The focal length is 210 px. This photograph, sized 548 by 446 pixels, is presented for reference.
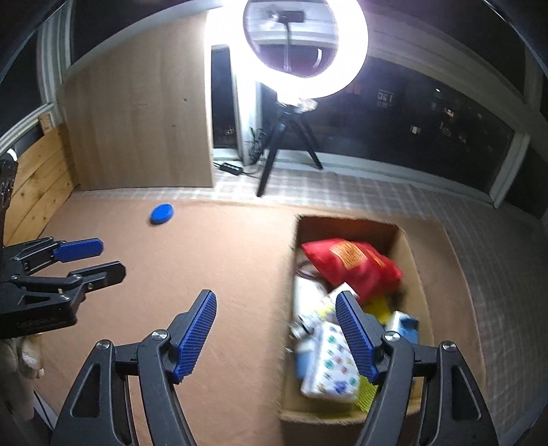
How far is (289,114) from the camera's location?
1.197 feet

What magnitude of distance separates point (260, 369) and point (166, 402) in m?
0.210

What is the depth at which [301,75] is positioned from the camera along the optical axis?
272mm

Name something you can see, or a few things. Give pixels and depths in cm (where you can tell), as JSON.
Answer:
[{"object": "black tripod", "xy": [275, 140], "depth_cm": 38.7}, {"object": "lit ring light", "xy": [305, 51]}, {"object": "pale wooden panel", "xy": [137, 120], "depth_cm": 36.3}, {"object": "orange-brown mat", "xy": [223, 247], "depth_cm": 34.1}, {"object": "checked covering", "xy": [377, 192], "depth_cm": 45.3}, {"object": "cardboard box", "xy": [411, 264], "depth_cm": 24.6}]

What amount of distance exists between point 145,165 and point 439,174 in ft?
2.753

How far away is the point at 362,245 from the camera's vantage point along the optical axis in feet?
0.910

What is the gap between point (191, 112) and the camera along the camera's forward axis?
355mm

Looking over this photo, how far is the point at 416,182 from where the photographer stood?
495 mm

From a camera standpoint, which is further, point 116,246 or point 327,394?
point 116,246

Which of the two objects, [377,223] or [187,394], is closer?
[187,394]

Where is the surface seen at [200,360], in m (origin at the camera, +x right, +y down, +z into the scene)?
(-0.093, 0.154, 0.222)

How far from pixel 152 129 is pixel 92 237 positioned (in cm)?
28.9

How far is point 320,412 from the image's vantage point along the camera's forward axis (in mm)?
175

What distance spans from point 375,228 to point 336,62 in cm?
25.7

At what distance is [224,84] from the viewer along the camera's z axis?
39.8 centimetres

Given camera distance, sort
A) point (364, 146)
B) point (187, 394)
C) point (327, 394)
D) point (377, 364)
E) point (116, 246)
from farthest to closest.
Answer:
point (364, 146) → point (116, 246) → point (187, 394) → point (327, 394) → point (377, 364)

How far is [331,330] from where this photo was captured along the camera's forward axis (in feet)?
0.612

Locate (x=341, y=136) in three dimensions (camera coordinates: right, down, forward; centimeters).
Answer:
(17.4, -26.4, 48.7)
